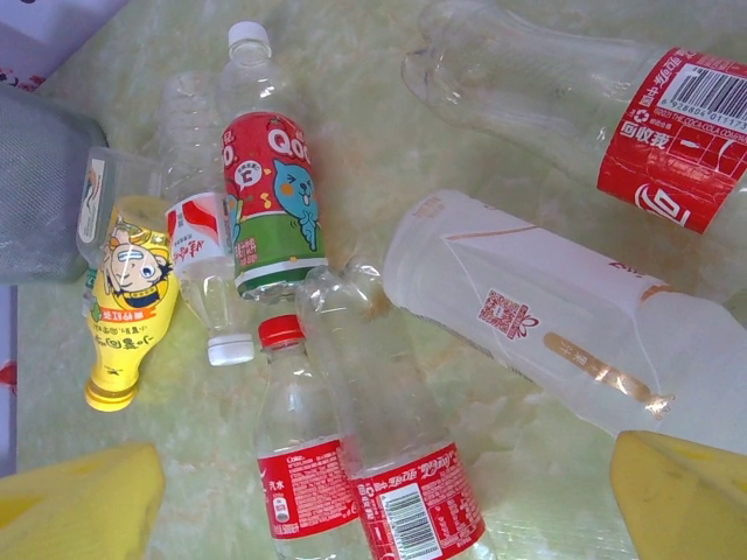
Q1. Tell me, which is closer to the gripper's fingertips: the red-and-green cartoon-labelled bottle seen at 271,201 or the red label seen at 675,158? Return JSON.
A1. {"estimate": "red label"}

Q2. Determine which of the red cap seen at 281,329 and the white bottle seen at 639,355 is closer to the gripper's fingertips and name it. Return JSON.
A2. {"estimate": "white bottle"}

